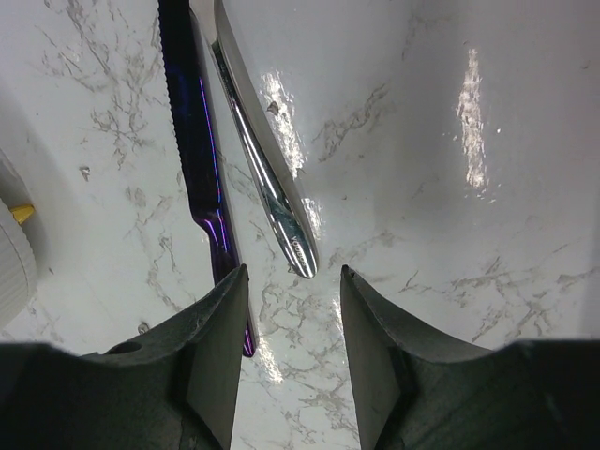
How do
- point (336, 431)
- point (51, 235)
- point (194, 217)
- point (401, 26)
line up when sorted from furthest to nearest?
point (336, 431) > point (51, 235) > point (194, 217) > point (401, 26)

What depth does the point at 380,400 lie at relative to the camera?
3.10 inches

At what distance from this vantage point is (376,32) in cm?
12.8

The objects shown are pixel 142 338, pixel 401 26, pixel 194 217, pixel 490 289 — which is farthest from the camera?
pixel 194 217

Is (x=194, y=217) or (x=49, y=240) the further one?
(x=49, y=240)

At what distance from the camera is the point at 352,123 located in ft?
0.483

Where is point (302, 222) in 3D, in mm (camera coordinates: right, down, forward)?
(2, -2, 178)

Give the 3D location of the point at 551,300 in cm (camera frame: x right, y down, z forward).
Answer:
(11.4, 3.4, 16.4)

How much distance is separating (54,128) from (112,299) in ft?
0.403

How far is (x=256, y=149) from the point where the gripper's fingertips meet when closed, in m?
0.058

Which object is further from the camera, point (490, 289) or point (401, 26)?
point (490, 289)

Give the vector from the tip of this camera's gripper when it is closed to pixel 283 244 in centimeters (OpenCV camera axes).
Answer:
(-0.6, -1.1, 3.8)

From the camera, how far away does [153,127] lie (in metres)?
0.174

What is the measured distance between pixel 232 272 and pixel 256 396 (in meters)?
0.168

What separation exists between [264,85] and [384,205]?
0.236ft

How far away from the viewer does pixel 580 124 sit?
0.126 meters

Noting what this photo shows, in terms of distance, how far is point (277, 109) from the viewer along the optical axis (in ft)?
0.500

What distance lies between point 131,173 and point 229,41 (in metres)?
0.090

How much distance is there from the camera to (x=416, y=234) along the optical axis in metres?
0.165

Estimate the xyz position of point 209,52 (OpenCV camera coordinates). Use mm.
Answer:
(-36, -70, 147)

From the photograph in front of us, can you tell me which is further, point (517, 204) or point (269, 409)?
point (269, 409)

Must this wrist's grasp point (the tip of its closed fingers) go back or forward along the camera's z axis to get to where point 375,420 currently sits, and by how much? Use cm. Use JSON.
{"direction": "back", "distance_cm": 6.5}

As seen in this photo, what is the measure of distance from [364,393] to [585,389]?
74 mm

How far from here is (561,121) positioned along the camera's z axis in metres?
0.127

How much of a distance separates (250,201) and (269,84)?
0.057 m

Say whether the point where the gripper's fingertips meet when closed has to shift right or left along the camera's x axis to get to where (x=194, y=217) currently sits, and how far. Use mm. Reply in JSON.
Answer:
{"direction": "left", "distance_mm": 52}

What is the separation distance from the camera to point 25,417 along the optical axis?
33 mm
